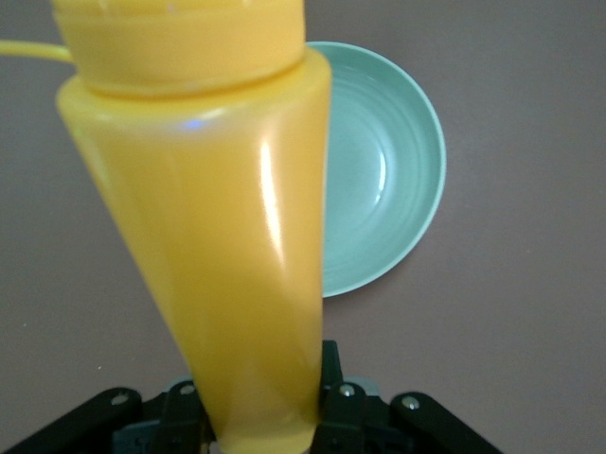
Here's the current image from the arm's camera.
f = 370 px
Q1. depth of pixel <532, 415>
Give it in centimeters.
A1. 23.3 cm

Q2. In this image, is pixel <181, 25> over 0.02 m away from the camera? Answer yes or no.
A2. Yes

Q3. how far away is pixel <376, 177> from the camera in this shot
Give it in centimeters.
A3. 27.5 cm

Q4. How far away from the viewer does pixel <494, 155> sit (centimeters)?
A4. 27.0 cm

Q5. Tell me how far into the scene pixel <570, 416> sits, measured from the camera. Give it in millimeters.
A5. 230 mm

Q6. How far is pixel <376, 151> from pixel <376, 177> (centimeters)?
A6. 2.0 cm

